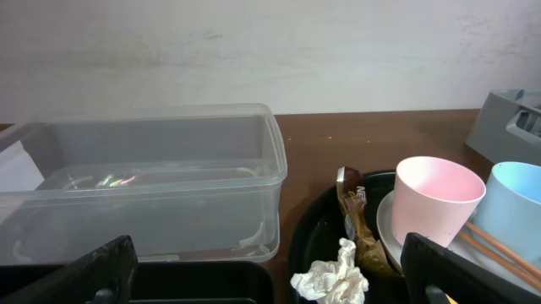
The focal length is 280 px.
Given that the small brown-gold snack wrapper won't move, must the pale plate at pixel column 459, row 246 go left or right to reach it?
Left
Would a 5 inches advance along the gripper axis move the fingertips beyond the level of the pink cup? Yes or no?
No
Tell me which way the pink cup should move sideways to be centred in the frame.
Left
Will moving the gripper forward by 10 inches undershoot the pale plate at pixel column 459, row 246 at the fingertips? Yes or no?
No
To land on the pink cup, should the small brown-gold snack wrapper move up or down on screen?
Up
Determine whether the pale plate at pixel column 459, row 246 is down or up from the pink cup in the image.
Down
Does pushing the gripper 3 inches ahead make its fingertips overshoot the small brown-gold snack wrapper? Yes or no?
No
